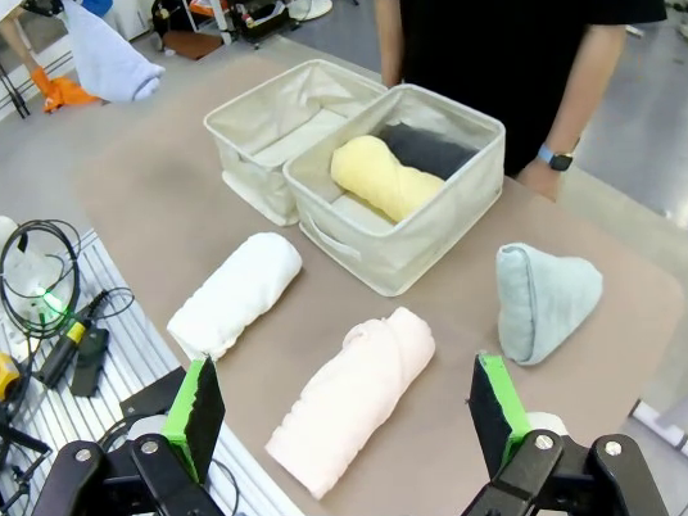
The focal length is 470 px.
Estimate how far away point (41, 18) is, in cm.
317.8
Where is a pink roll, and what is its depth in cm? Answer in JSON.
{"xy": [353, 399], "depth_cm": 49.7}
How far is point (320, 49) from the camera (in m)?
2.929
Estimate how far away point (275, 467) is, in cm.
52.7
